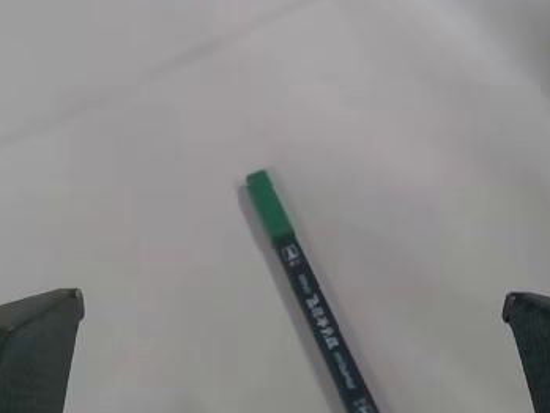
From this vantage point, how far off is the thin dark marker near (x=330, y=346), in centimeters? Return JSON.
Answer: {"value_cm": 21.5}
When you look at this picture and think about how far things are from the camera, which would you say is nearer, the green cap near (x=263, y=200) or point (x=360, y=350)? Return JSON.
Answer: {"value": "point (x=360, y=350)"}
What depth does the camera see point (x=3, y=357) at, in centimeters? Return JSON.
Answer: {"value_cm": 6.8}
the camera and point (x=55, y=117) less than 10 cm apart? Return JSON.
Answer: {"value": false}
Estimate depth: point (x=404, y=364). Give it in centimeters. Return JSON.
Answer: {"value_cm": 20.9}
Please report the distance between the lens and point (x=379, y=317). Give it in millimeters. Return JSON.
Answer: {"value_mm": 220}
